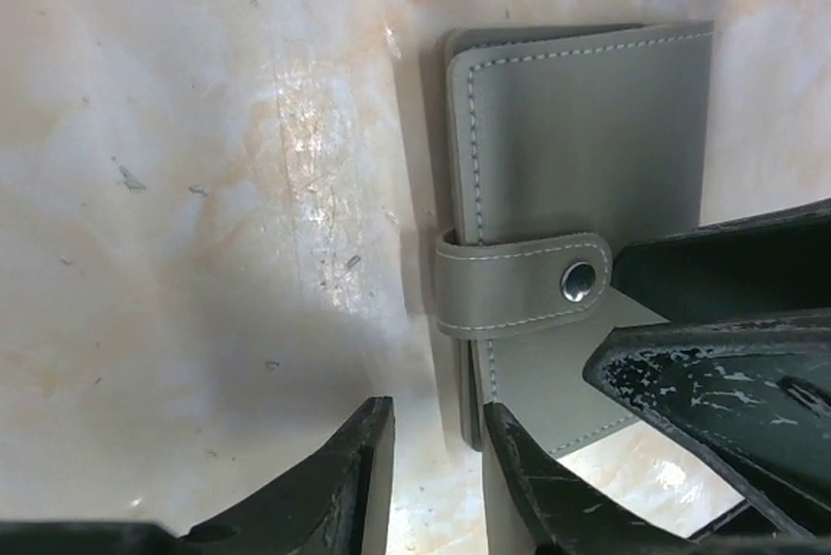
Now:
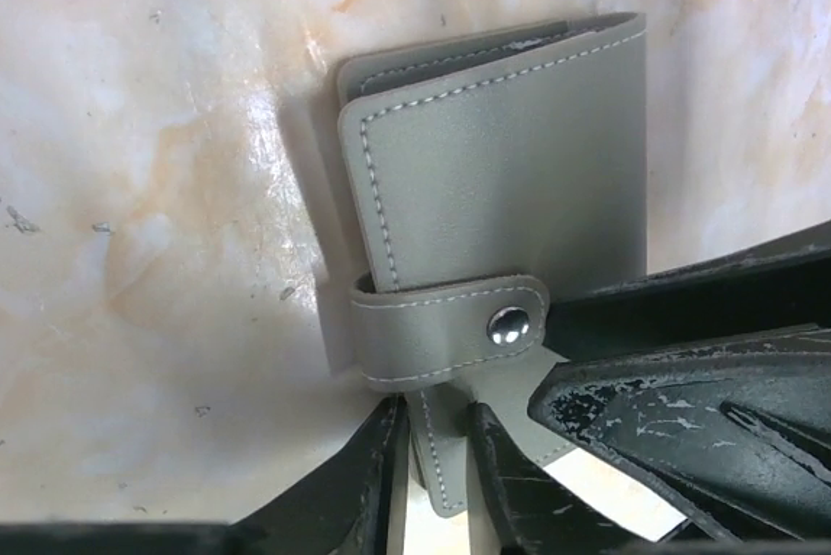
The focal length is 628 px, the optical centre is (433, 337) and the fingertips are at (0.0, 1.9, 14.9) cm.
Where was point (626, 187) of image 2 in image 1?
[686, 172]
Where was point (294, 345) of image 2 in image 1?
[359, 308]
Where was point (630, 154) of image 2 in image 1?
[692, 143]
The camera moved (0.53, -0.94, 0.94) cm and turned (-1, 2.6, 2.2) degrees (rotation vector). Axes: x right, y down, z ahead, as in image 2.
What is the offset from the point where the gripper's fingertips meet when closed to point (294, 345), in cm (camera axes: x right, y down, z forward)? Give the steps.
Match in image 1: (359, 308)
Lens distortion: small
Without the rotation = (359, 308) rotated by (1, -2.6, -2.2) degrees = (329, 300)
Shift in y = 300 − 345 = -45 px
Pixels from centre = 300 − 337 = -37 px
Depth = (focal length × move down − pixels from centre × move ahead) ÷ shift = (628 × (-0.94) − (-37) × 0.94) ÷ (-45) = (-590.32 − (-34.78)) ÷ (-45) = -555.54 ÷ (-45) = 12.3 cm
Right of the camera = (x − centre x) × depth ÷ focal length = (294 − 433) × 12.3 ÷ 628 = -2.7 cm
Down from the camera = (y − centre y) × depth ÷ focal length = (345 − 337) × 12.3 ÷ 628 = 0.2 cm
Offset = (right, down, depth) − fingertips = (-2.7, 0.2, 12.3) − (0.0, 1.9, 14.9) = (-2.7, -1.7, -2.6) cm
Between the fingers? no
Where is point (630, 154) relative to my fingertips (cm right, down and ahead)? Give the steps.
Match in image 1: (692, 143)
Lens distortion: small
Without the rotation = (692, 143) rotated by (1, -2.6, -2.2) degrees = (653, 125)
Shift in y = 125 − 154 = -29 px
Pixels from centre = 125 − 337 = -212 px
Depth = (focal length × move down − pixels from centre × move ahead) ÷ shift = (628 × (-0.94) − (-212) × 0.94) ÷ (-29) = (-590.32 − (-199.28)) ÷ (-29) = -391.04 ÷ (-29) = 13.5 cm
Right of the camera = (x − centre x) × depth ÷ focal length = (630 − 433) × 13.5 ÷ 628 = 4.2 cm
Down from the camera = (y − centre y) × depth ÷ focal length = (154 − 337) × 13.5 ÷ 628 = -3.9 cm
Offset = (right, down, depth) − fingertips = (4.2, -3.9, 13.5) − (0.0, 1.9, 14.9) = (4.2, -5.8, -1.4) cm
Between the fingers? no
